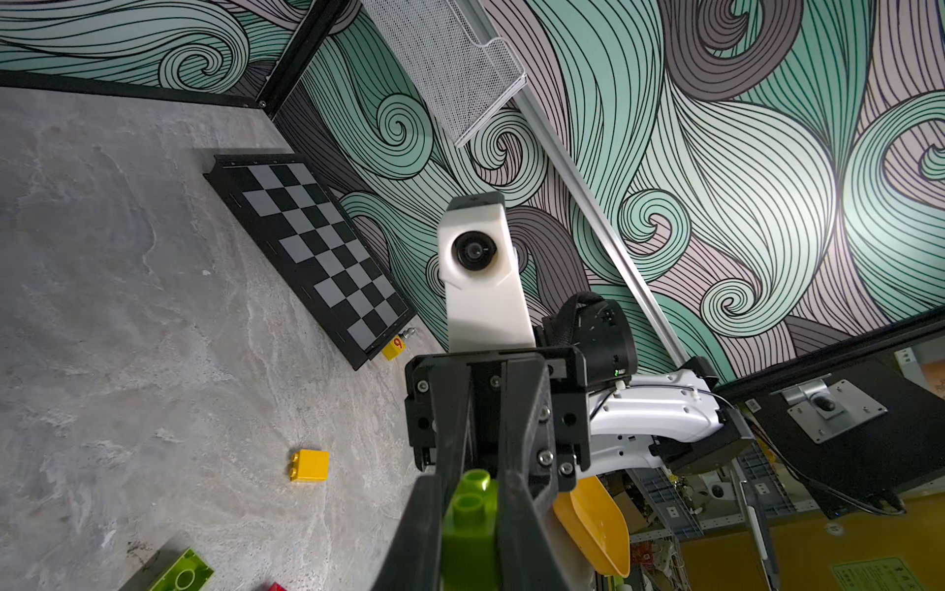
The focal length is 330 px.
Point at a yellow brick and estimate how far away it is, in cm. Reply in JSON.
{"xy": [310, 462], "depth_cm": 40.9}
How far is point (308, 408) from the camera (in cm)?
45.4
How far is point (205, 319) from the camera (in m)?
0.41
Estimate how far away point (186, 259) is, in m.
0.42
